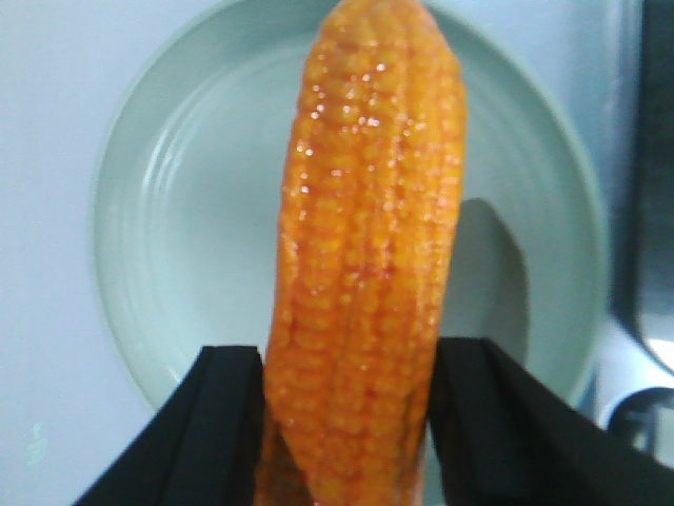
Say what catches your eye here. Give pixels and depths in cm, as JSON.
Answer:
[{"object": "plate", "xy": [149, 211], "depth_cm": 22.9}, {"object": "cob", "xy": [363, 242], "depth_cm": 9.9}]

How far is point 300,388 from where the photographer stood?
102 mm

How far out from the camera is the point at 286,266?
103 mm

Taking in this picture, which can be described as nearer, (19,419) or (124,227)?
(124,227)

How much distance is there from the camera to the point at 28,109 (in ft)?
0.875

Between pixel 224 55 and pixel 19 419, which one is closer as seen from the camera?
pixel 224 55

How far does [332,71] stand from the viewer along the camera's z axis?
101 mm

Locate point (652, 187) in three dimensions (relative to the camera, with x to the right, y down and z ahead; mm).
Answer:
(88, -15, 145)

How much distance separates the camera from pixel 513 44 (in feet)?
0.624

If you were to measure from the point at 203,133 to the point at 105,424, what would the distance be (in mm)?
152

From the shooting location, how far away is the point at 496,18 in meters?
0.192

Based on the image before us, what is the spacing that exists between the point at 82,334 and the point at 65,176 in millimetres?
79

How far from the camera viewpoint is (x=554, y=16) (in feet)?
0.607

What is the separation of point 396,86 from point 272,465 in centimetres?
7.9

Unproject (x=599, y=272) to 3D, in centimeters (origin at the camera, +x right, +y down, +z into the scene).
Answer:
(7.9, 0.9, 15.6)

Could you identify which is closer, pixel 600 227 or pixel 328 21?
pixel 328 21

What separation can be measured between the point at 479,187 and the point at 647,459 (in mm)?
127

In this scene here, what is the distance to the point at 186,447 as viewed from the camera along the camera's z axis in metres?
0.080
